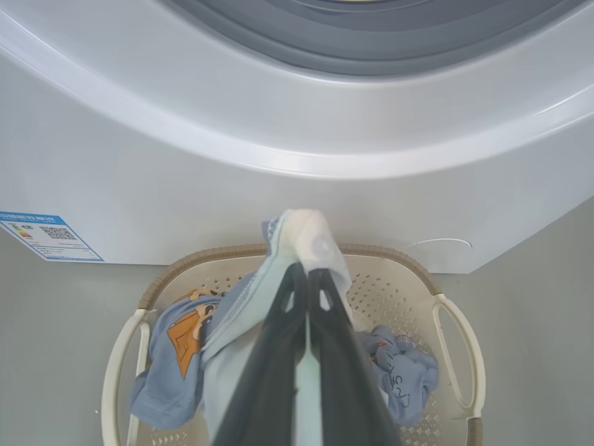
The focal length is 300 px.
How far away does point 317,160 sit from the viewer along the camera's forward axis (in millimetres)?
240

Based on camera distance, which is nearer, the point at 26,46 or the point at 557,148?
the point at 26,46

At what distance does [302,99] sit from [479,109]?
4.90 inches

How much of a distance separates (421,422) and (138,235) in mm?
330

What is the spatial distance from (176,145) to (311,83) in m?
0.098

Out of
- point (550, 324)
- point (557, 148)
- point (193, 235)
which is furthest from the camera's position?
point (550, 324)

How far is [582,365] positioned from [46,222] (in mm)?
692

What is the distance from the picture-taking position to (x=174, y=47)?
0.542 feet

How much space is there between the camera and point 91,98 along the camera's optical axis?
17.9 centimetres

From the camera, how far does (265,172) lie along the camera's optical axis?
0.235m

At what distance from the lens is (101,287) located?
381 mm

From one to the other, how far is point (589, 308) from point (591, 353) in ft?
0.256

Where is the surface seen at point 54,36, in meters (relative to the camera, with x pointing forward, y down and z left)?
(0.155, -0.094, 0.123)

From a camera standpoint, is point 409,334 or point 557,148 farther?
point 409,334

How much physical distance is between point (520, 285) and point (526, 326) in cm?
6.6

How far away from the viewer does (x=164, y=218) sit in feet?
0.944

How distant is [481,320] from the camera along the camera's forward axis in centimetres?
43.0

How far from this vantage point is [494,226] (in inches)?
12.72

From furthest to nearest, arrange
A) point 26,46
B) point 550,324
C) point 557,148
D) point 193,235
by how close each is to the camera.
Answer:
point 550,324 → point 193,235 → point 557,148 → point 26,46

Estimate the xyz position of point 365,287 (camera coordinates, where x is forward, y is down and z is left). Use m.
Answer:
(0.358, 0.076, -0.080)

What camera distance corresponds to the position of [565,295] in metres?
0.472

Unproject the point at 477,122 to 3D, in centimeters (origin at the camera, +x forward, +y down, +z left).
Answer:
(21.4, -7.3, -13.2)
